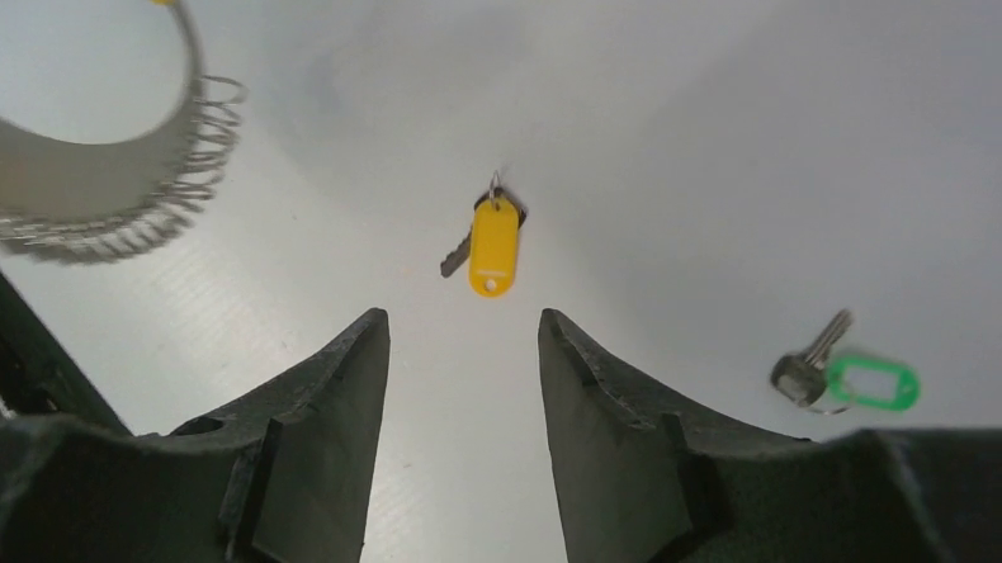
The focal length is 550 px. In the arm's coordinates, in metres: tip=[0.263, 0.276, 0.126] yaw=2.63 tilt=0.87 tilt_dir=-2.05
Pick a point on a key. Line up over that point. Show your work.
Key: pixel (798, 375)
Spot straight below the gripper: (473, 289)
Error right in the image: about 0.161 m
Error up in the image: about -0.043 m
Image right, in the arm's axes = (cos(yaw), sin(yaw)) = (cos(2.63), sin(2.63)) = (-0.872, 0.490)
Image up, in the arm's axes = (-sin(yaw), cos(yaw)) = (-0.490, -0.872)
Move = error right * image right + error up * image up = 0.161 * (-0.872, 0.490) + (-0.043) * (-0.490, -0.872) = (-0.119, 0.116) m
New position = tip + move = (0.263, 0.276) + (-0.119, 0.116) = (0.144, 0.392) m
Distance to move = sqrt((-0.119)^2 + 0.116^2) = 0.166 m
Already lined up (within 0.02 m)? 0.166 >= 0.02, so no
